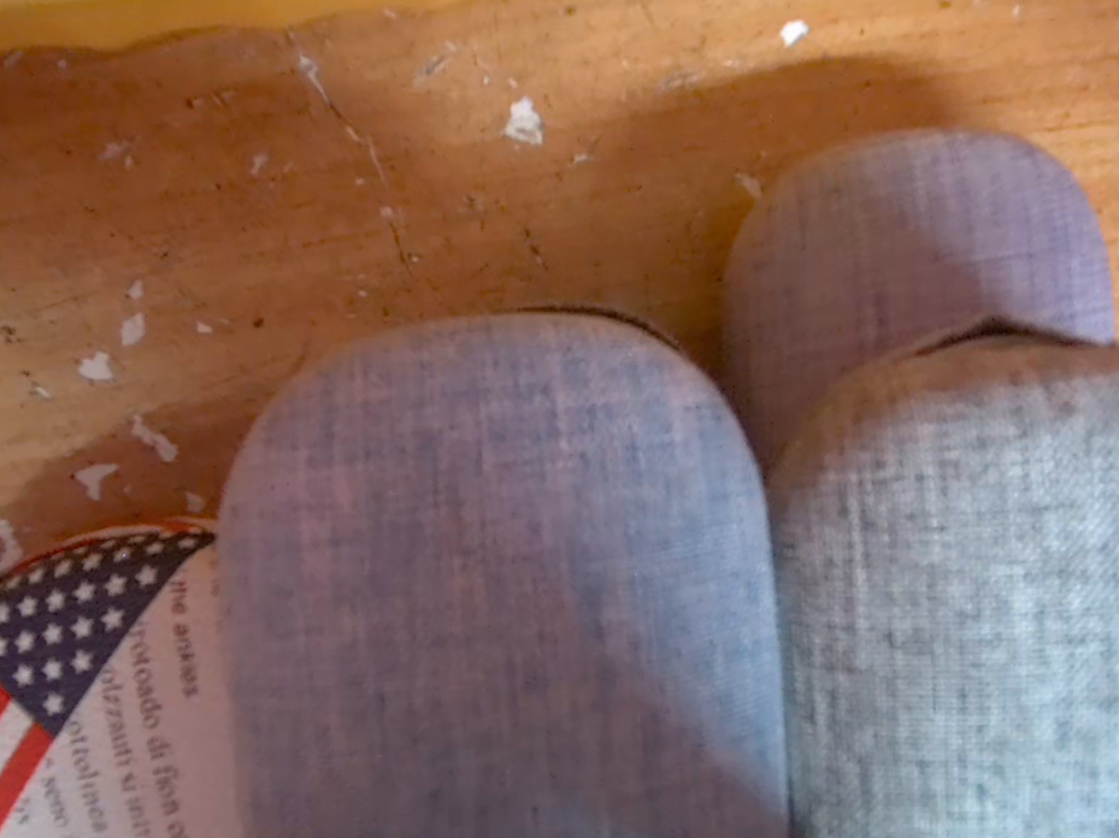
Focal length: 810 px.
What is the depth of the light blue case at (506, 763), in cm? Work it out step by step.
Physical size ~ 5.6 cm
Opposite edges: (233, 783), (784, 744)
Size in the image = sqrt((784 - 233)**2 + (783 - 744)**2) = 552 px
Distance from the camera = focal length * physical size / size in the image = 810 * 5.6 / 552 = 8.2 cm
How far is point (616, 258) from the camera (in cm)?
14.2
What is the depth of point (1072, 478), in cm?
8.3
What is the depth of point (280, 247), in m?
0.13
